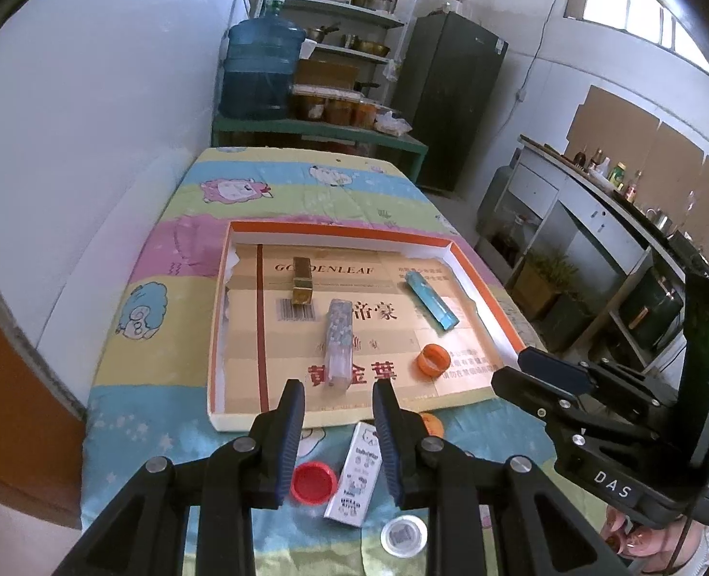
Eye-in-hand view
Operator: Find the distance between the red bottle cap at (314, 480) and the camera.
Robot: 6 inches
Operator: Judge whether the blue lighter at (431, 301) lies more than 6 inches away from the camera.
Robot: yes
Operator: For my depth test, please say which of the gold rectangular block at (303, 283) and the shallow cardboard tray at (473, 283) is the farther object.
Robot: the shallow cardboard tray
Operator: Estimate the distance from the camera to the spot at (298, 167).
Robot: 23 inches
